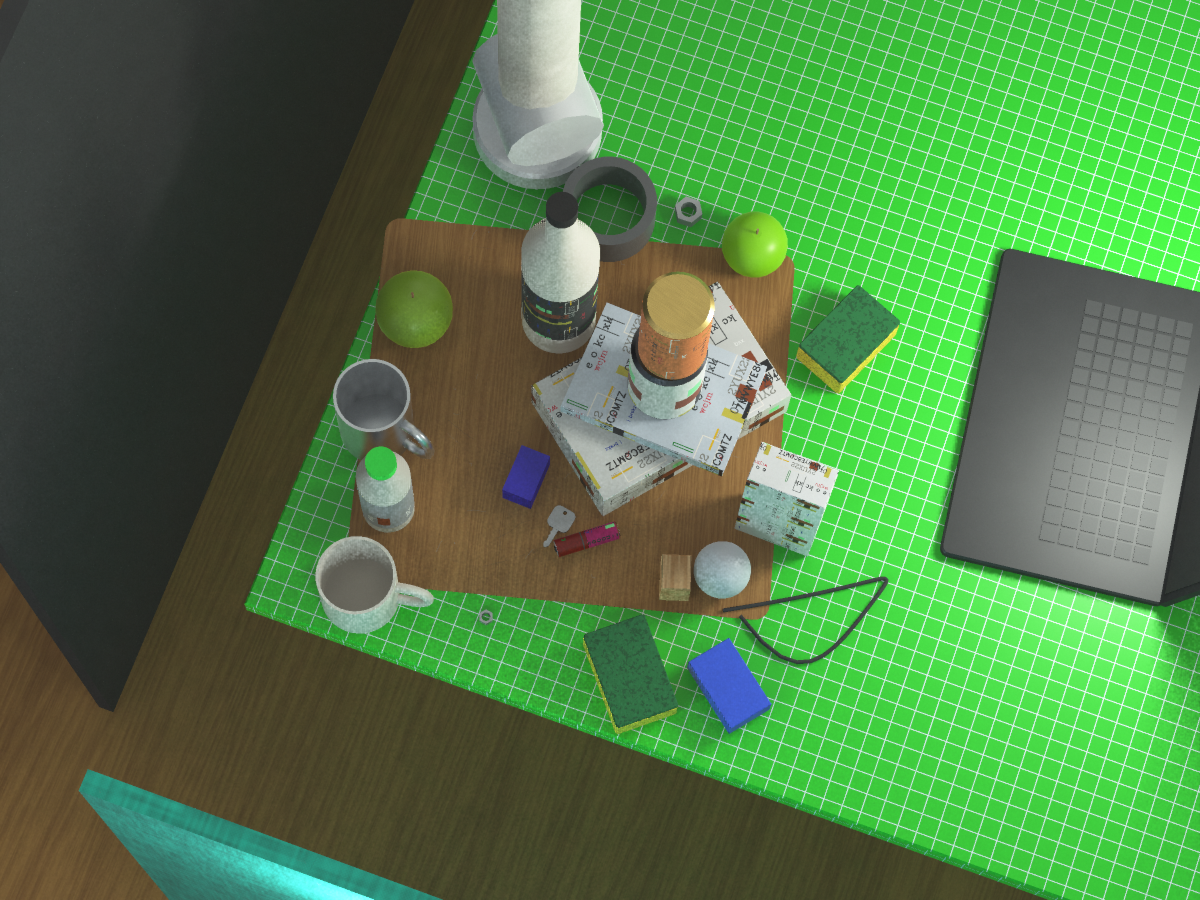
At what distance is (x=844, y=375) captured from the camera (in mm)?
2843

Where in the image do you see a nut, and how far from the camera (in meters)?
(686,219), 2.916 meters

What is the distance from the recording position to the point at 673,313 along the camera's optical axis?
257.4cm

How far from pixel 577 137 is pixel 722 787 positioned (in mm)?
1126

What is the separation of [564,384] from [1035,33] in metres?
0.654

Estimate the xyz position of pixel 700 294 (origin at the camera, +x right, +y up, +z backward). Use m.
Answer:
(0.092, 0.142, -2.580)

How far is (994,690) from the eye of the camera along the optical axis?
278.9 cm

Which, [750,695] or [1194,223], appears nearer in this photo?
[750,695]

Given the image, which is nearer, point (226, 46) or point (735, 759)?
point (735, 759)

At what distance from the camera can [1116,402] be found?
286.8 centimetres

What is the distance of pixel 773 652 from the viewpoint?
2.791m

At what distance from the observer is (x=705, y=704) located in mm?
2778

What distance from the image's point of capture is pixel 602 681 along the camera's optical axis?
2745 millimetres

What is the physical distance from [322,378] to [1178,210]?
52.30 inches

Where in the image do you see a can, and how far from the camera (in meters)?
(675, 325), 2.570 meters

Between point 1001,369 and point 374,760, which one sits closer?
point 1001,369

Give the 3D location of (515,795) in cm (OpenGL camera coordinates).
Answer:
(-11.0, -44.9, -366.6)

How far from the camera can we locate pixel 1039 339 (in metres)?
2.888

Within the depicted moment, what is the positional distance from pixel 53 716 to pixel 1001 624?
1425 mm
